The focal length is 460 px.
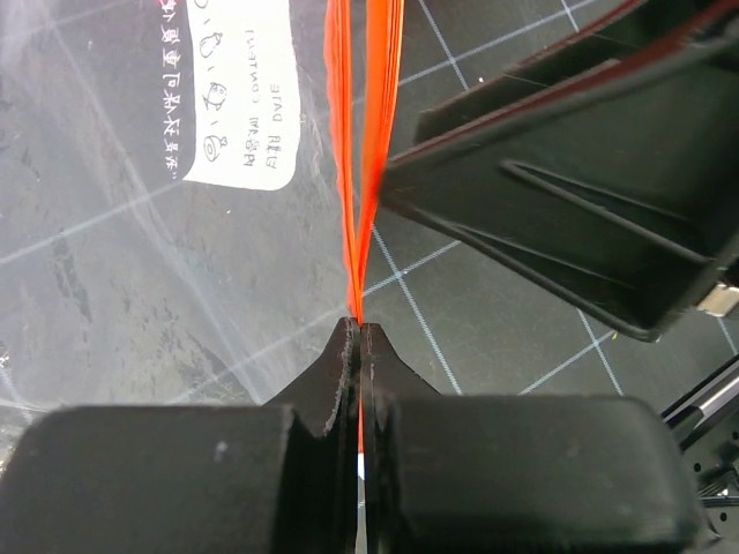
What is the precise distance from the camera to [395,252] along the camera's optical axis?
0.927 ft

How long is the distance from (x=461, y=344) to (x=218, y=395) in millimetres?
149

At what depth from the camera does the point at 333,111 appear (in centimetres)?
28.0

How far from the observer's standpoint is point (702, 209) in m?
0.102

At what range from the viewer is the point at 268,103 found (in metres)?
0.271

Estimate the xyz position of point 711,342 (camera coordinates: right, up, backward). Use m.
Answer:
(0.254, -0.047, -0.334)

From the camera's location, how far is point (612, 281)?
11.5 centimetres

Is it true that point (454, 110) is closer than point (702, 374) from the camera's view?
Yes

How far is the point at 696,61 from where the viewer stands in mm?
87

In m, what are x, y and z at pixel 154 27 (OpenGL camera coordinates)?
(-0.125, 0.146, -0.260)

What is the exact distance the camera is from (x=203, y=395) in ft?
0.823

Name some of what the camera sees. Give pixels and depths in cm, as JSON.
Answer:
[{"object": "zip-top bag", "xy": [173, 266], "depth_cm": 25.3}]

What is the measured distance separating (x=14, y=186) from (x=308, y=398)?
9.61 inches

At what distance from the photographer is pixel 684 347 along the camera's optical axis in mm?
327

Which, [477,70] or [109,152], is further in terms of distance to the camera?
[477,70]

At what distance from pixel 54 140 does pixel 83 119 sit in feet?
0.061

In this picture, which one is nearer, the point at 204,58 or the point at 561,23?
the point at 204,58
